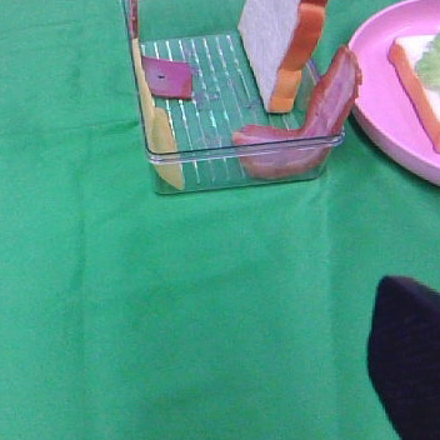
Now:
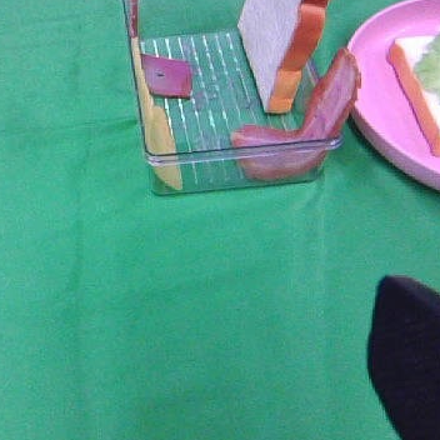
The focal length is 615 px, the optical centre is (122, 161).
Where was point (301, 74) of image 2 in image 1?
[302, 73]
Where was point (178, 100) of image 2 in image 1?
[179, 101]
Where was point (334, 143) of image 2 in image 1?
[336, 140]
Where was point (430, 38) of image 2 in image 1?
[431, 36]
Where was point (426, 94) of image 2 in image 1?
[428, 92]
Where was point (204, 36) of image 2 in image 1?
[204, 38]
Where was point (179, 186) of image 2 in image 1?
[181, 186]
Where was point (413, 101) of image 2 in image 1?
[414, 99]
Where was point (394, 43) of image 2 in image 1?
[395, 42]
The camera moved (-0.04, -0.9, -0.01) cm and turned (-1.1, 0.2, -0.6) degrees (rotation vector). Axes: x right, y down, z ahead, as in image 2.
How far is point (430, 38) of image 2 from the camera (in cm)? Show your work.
Same point in image 1: (431, 36)
Lens distortion: small
With the camera's turn undone = (431, 36) rotated by (1.1, -0.2, 0.6) degrees = (431, 27)
Shift in y = 27 - 38 = -11 px
Pixels from centre = 27 - 161 = -134 px
Depth = (focal length * move down - pixels from centre * move ahead) / shift = (615 * (-0.9) - (-134) * (-0.01)) / (-11) = (-553.5 - 1.34) / (-11) = -554.84 / (-11) = 50.4 cm
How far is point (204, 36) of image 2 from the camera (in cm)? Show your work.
Same point in image 1: (204, 38)
Lens distortion: small
With the camera's turn undone = (204, 38) rotated by (1.1, -0.2, 0.6) degrees = (203, 27)
Shift in y = 27 - 36 = -9 px, too small to triangulate
Estimated depth ~ 54.9 cm
